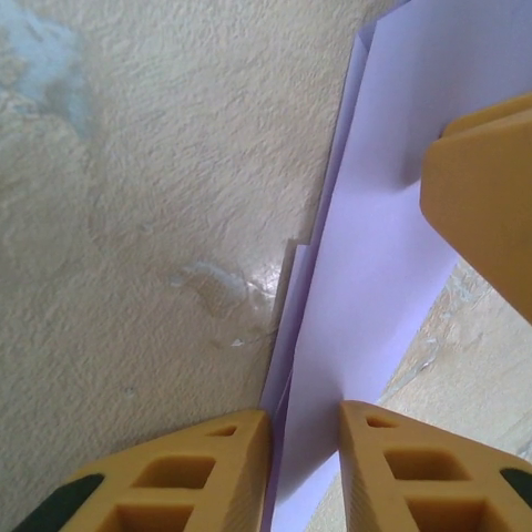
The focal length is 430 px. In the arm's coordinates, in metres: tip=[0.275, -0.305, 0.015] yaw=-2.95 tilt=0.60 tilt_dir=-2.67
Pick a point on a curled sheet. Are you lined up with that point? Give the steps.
Curled sheet: pixel (438, 60)
Going straight down, the gripper lands at: (295, 420)
Error right in the picture ≈ 0.035 m
Error up in the picture ≈ 0.075 m
Picture right, in the arm's axes = (cos(yaw), sin(yaw)) = (cos(-2.95), sin(-2.95)) = (-0.982, -0.190)
Picture up, in the arm's axes = (-sin(yaw), cos(yaw)) = (0.190, -0.982)
Move = error right × picture right + error up × picture up = 0.035 × (-0.982, -0.190) + 0.075 × (0.190, -0.982) = (-0.020, -0.080) m
Goal = tip + move = (0.275, -0.305) + (-0.020, -0.080) = (0.255, -0.385) m
Length of the move = √((-0.020)² + (-0.080)²) = 0.082 m
Lined up (within 0.02 m)? 0.082 ≥ 0.02, so no
